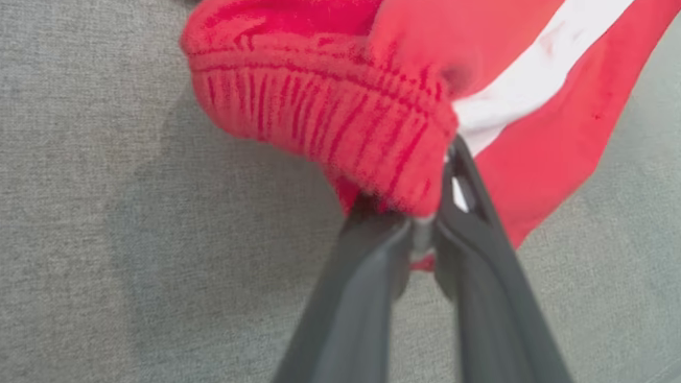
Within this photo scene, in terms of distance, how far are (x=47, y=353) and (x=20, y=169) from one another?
0.194 feet

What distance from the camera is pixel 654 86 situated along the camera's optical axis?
1.501 feet

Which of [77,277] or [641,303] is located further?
[641,303]

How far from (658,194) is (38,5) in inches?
16.68

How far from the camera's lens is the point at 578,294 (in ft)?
1.007

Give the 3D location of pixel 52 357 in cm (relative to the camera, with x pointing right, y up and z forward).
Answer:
(-8.8, -5.1, 17.5)

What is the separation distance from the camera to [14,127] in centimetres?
18.2

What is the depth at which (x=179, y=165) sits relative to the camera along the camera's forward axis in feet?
0.670

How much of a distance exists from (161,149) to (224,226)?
3.8cm

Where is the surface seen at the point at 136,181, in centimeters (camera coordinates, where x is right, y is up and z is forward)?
(-7.3, 0.4, 19.6)

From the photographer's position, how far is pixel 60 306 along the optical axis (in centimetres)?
17.8

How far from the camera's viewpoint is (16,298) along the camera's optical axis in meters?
0.173

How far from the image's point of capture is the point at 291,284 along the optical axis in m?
0.215

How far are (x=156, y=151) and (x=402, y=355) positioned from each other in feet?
0.445

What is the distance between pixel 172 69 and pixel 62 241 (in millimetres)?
76

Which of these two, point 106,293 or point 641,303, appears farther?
point 641,303

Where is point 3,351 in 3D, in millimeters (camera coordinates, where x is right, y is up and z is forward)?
(-99, -47, 169)

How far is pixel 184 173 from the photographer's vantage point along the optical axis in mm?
205

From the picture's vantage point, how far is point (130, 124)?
0.654 feet

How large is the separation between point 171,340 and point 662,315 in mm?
330
